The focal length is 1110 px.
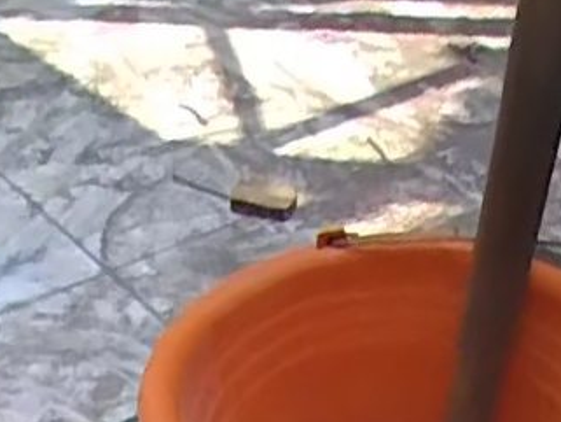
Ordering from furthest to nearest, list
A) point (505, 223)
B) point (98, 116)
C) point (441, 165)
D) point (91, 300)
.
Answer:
point (98, 116) → point (441, 165) → point (91, 300) → point (505, 223)

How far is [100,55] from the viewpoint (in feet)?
4.019

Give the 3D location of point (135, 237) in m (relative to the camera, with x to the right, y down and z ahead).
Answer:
(-0.126, 0.023, 0.961)

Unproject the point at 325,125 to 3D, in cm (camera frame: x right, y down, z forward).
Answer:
(4.4, -8.3, 107.6)

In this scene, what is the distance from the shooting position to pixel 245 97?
111.6 centimetres

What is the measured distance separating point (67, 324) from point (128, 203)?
17.2 cm

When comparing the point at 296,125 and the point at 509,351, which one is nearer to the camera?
the point at 509,351

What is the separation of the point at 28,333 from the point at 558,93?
47.5 cm

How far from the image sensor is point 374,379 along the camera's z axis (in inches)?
26.69

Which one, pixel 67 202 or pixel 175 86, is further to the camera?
pixel 175 86

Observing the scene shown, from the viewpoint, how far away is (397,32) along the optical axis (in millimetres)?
1177

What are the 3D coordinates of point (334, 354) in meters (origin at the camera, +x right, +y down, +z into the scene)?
(0.032, 0.085, 0.656)

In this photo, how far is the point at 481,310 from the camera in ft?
1.951

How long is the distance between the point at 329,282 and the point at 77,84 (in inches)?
26.61

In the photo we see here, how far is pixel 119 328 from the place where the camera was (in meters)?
0.854

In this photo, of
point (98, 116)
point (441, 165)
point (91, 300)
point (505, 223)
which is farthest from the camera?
point (98, 116)

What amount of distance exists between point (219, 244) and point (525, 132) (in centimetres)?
42.1

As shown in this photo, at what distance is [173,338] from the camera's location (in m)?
0.573

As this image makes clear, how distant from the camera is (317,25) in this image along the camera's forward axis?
1.237 meters

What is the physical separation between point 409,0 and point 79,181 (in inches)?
17.61

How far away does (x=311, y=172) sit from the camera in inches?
39.95

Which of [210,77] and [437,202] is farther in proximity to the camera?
[210,77]

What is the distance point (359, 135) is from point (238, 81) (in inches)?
5.98
